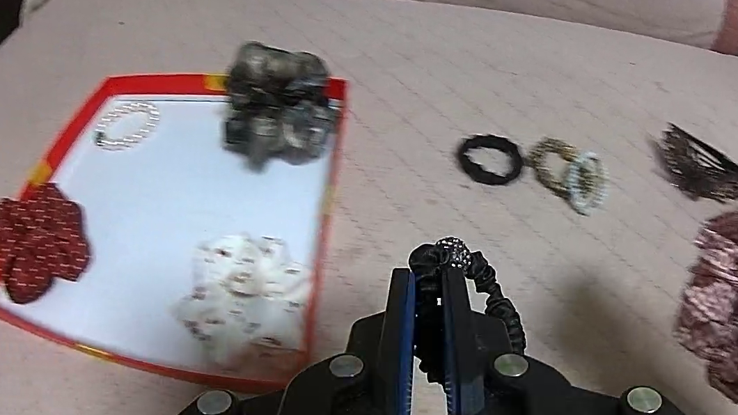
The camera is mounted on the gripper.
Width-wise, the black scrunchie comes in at 5.7 cm.
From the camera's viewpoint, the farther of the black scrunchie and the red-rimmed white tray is the black scrunchie.
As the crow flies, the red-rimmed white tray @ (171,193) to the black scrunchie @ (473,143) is 25.1 cm.
